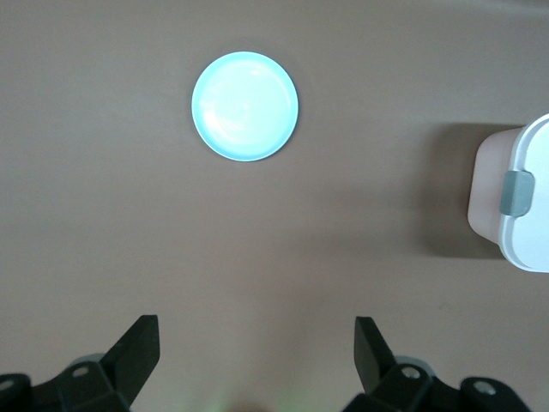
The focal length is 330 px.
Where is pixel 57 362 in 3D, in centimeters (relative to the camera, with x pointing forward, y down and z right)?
(68.0, 31.6, -45.3)

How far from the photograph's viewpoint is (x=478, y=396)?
92 millimetres

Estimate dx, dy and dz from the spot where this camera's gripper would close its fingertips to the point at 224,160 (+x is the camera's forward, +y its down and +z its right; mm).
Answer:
(448, -152, -87)

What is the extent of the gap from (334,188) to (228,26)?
13.45 inches

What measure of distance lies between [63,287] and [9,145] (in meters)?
0.284

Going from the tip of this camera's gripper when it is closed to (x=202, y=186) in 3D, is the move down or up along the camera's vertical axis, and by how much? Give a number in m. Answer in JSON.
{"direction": "up", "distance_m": 0.105}

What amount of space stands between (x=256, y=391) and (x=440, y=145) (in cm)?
61.8

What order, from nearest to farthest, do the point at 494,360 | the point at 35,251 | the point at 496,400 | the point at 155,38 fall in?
the point at 496,400, the point at 155,38, the point at 35,251, the point at 494,360

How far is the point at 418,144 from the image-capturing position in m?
0.612

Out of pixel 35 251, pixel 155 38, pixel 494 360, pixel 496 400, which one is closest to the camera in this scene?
pixel 496 400

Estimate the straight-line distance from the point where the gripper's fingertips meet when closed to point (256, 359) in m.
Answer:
0.577

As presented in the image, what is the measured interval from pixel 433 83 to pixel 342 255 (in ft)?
1.164

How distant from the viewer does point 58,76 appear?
0.582 m

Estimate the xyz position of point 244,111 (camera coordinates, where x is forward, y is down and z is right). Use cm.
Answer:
(59.0, -17.5, -5.7)

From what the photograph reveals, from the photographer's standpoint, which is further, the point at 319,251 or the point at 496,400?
the point at 319,251

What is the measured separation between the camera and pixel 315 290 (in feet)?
2.164

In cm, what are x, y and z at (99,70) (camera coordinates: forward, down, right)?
(58.1, -24.5, -31.3)

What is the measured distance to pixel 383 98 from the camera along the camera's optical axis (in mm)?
596

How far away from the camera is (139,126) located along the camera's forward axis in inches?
23.59

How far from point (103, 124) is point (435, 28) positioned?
0.614 metres

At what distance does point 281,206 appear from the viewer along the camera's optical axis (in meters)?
0.629

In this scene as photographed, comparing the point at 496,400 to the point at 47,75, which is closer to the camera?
the point at 496,400

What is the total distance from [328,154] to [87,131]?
0.441 meters

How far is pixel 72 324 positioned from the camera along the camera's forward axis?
666 mm

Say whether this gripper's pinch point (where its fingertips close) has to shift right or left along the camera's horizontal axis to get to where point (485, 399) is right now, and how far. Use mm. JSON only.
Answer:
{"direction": "right", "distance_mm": 68}

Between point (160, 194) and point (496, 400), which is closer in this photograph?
point (496, 400)

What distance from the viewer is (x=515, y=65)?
1.932 ft
